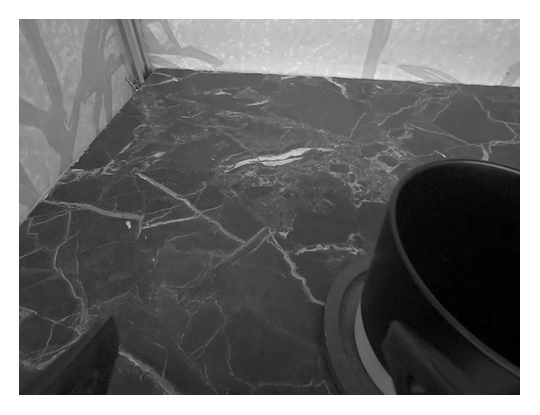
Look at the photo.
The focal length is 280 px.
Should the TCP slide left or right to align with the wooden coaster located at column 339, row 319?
right
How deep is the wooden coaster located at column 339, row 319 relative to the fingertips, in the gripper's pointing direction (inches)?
2.4
